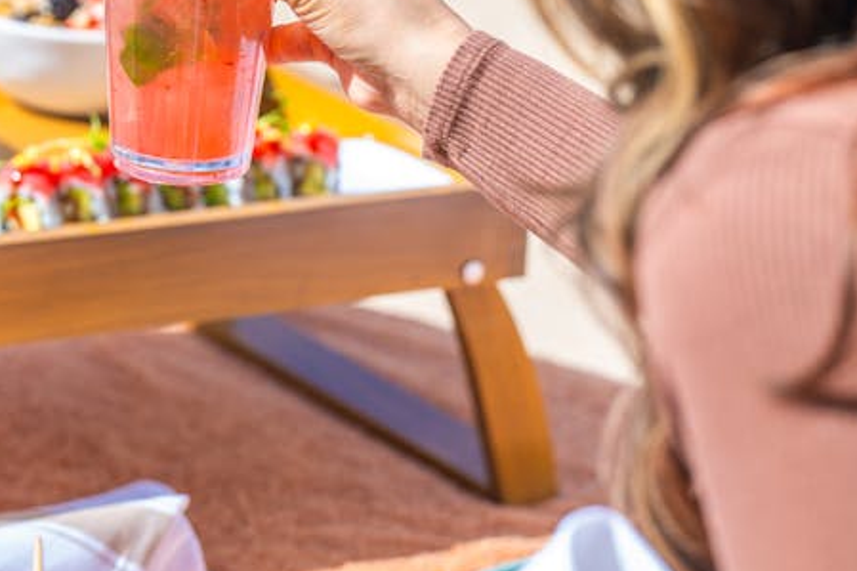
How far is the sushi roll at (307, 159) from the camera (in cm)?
245.7
